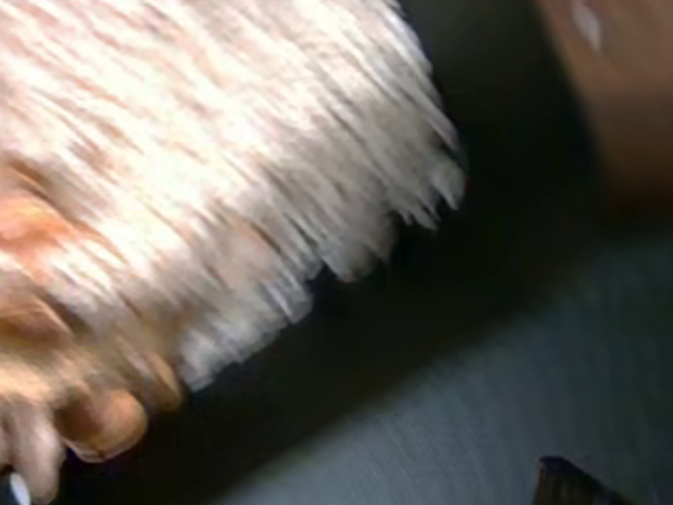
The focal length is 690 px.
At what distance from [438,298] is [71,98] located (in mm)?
93

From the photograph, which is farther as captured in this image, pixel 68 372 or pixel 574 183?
pixel 574 183

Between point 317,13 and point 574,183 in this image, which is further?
point 574,183

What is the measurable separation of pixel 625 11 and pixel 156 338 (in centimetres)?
12.9

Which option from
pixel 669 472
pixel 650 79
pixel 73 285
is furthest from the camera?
pixel 669 472

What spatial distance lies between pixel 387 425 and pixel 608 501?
3.86 inches

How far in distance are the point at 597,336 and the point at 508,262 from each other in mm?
34

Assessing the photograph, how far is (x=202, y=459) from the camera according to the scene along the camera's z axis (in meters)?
0.16

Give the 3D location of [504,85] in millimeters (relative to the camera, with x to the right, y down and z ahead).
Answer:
(37, -37, 156)

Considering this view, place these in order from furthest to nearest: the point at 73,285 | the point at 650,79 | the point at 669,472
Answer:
1. the point at 669,472
2. the point at 650,79
3. the point at 73,285

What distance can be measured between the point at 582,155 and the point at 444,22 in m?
0.05

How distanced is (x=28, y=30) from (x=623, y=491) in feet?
0.62

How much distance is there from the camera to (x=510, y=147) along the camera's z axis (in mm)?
161

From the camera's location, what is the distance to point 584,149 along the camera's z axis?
0.546 feet

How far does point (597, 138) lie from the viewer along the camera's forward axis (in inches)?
6.57

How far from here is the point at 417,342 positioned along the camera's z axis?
0.17 m

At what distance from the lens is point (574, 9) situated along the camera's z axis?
0.519 ft

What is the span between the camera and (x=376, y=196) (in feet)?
0.51

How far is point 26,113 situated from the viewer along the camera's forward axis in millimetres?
126

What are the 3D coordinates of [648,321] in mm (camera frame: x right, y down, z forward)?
(80, 18, 184)

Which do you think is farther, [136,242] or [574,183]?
[574,183]

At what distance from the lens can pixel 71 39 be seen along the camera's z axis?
12.6cm

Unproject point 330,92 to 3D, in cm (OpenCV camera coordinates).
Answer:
(-0.2, -3.4, 14.5)
